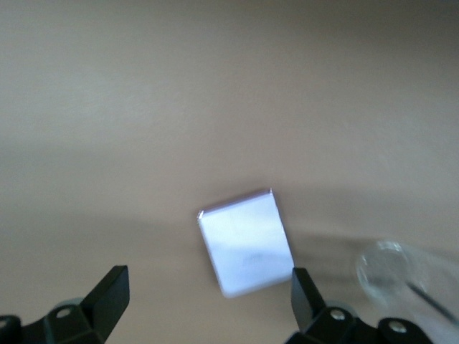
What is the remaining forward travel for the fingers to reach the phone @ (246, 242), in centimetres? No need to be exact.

Approx. 10 cm.

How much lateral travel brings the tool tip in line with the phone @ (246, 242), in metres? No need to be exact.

Roughly 0.03 m to the right for the phone @ (246, 242).

